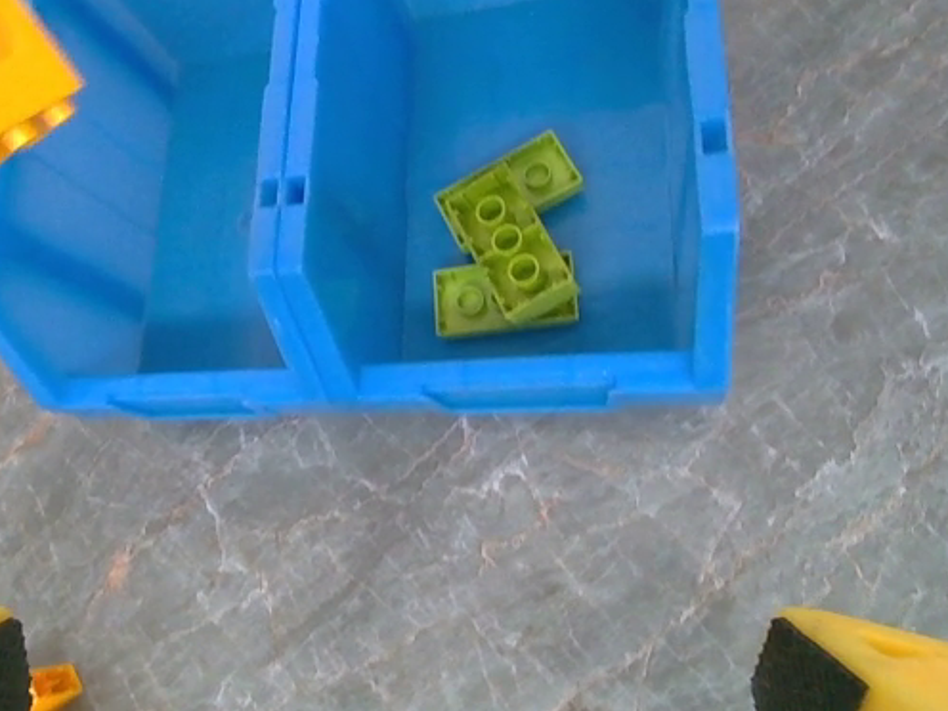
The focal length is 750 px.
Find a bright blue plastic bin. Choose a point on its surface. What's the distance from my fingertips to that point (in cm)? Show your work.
Where the fingertips would meet: at (391, 641), depth: about 9.3 cm
Bright blue plastic bin: at (467, 31), depth: about 39.6 cm
Forward = object depth - fingertip depth = 39.6 - 9.3 = 30.3 cm
Right of the fingertips: about 4.2 cm
Down from the fingertips: about -21.0 cm
Straight-line distance = sqrt(forward^2 + right^2 + down^2) = sqrt(30.3^2 + 4.2^2 + (-21.0)^2) = 37.1 cm
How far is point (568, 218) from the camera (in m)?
0.352
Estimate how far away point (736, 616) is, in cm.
29.1
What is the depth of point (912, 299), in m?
0.299
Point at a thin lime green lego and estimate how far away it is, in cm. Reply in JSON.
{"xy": [467, 310], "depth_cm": 34.5}
